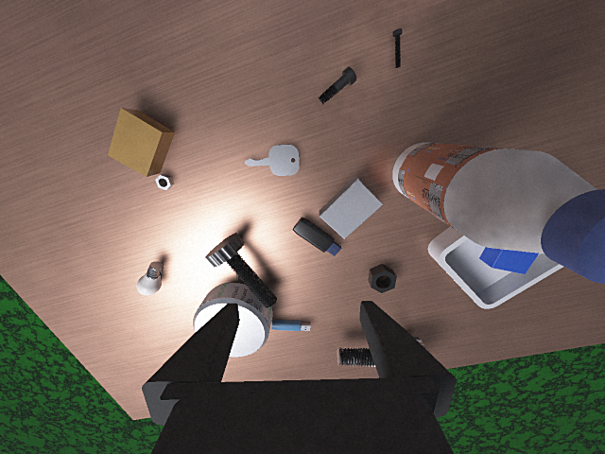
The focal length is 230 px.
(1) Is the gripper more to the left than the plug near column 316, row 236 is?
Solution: yes
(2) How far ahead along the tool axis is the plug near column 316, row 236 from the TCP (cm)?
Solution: roughly 10.4 cm
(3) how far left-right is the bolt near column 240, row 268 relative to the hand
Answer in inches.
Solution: left 2.3 in
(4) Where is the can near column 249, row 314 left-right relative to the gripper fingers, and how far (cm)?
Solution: left 5.3 cm
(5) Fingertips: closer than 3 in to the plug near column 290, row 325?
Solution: no
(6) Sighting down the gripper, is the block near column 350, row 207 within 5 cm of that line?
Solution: no
